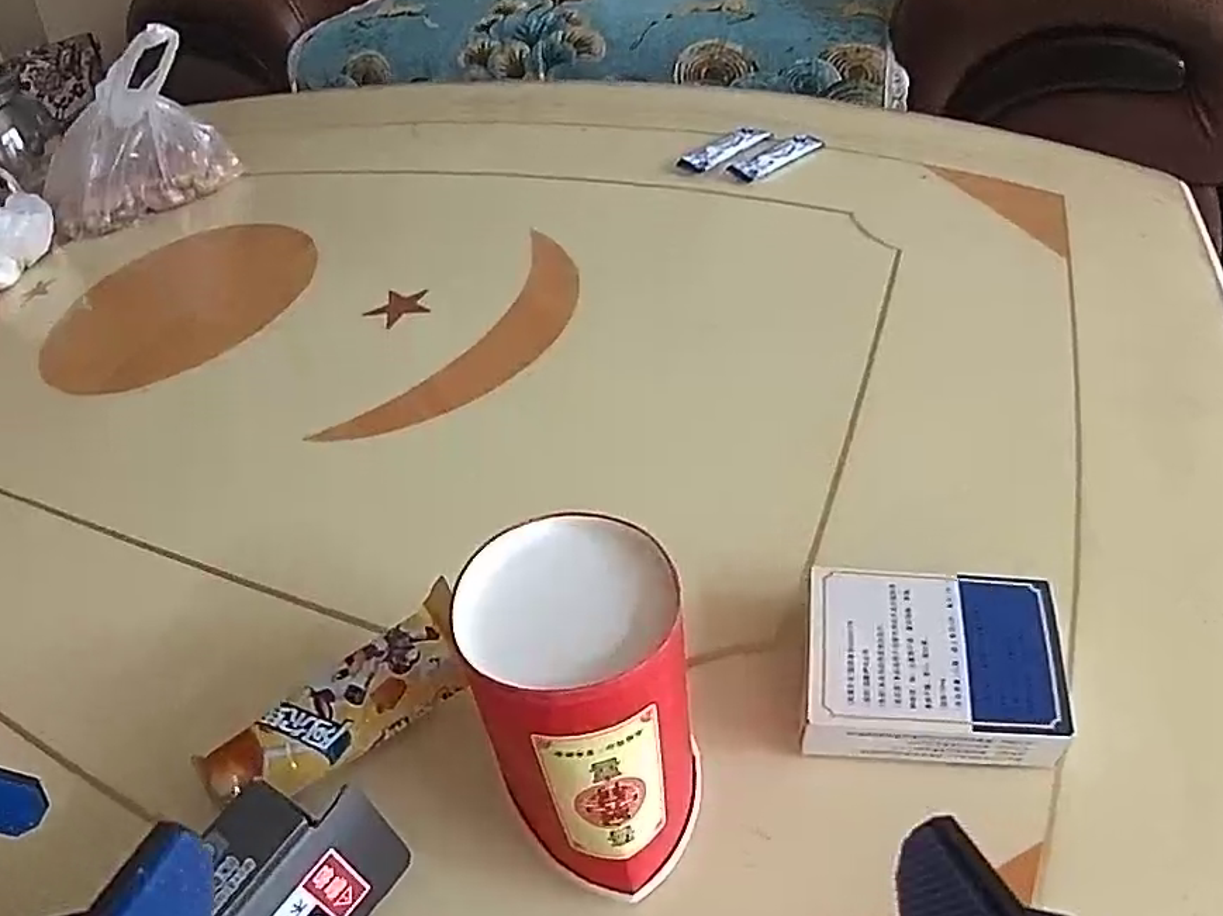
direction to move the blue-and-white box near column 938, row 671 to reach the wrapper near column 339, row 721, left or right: left
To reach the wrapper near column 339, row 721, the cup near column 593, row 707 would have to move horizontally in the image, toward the left.
